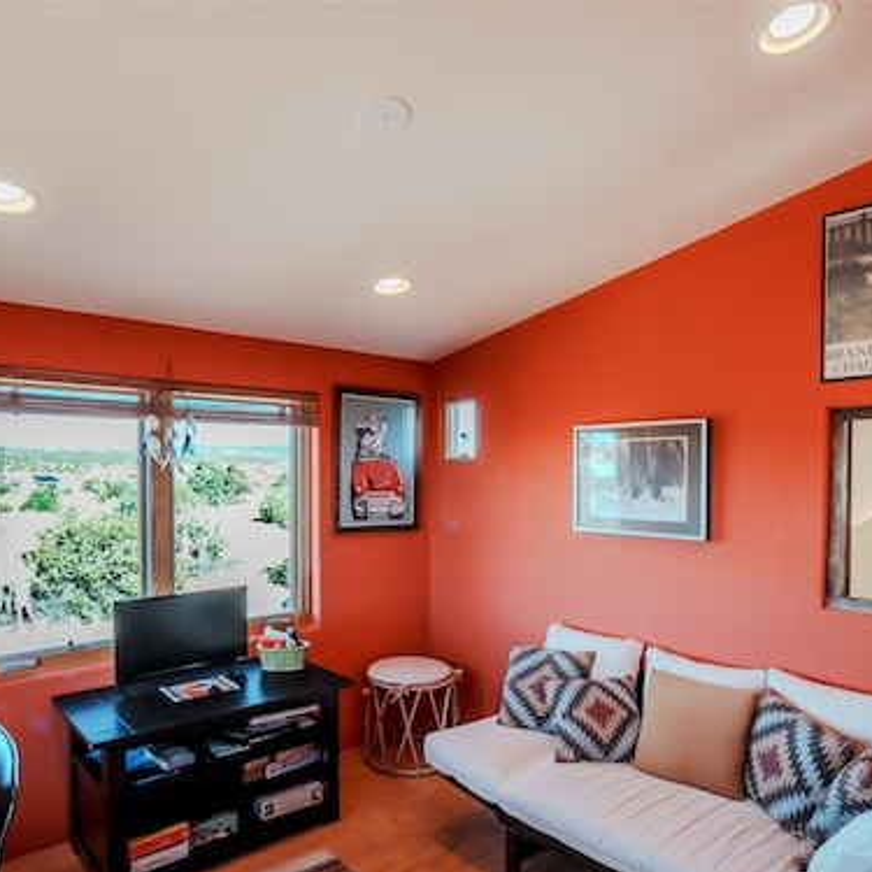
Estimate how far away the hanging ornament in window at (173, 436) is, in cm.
307.0
